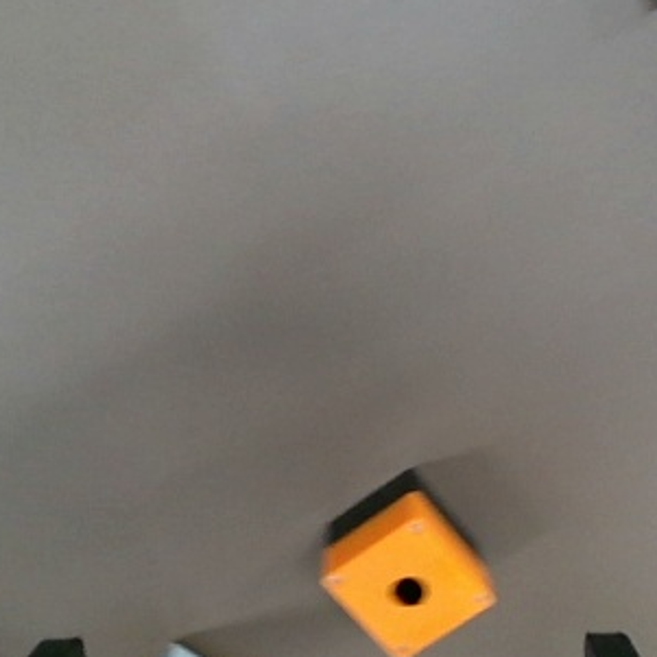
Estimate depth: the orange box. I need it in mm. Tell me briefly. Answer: In camera coordinates, the orange box has a depth of 498 mm.
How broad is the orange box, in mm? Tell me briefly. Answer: The span of the orange box from edge to edge is 83 mm.
